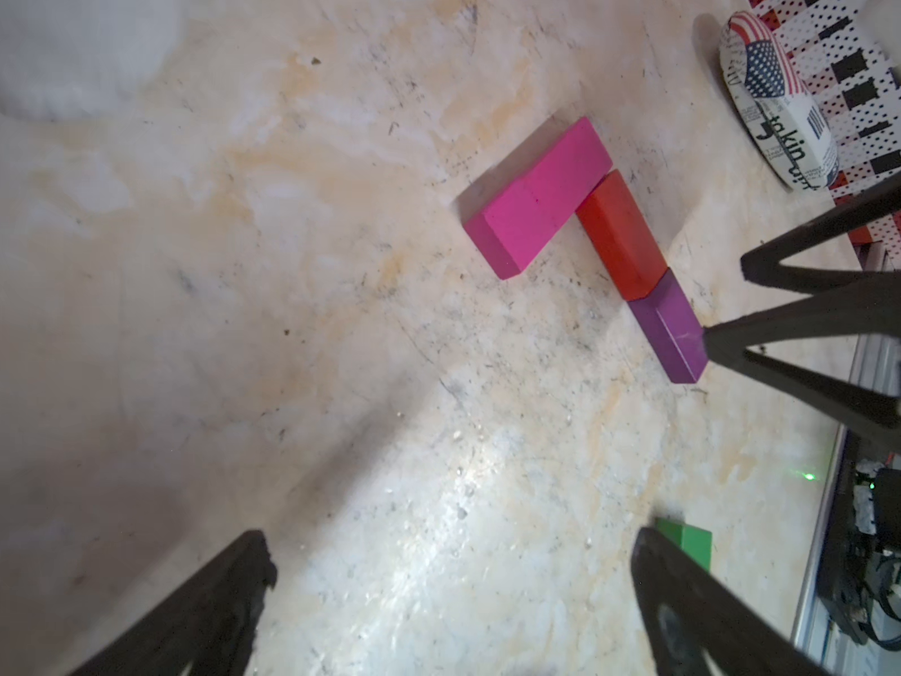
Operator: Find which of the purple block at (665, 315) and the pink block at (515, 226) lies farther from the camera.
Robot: purple block
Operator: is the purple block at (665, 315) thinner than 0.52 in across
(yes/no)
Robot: No.
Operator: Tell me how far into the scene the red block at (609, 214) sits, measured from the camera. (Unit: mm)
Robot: 193
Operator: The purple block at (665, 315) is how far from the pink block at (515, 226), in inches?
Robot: 4.2
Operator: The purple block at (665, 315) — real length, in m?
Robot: 0.058
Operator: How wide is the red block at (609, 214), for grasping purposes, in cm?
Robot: 3.0
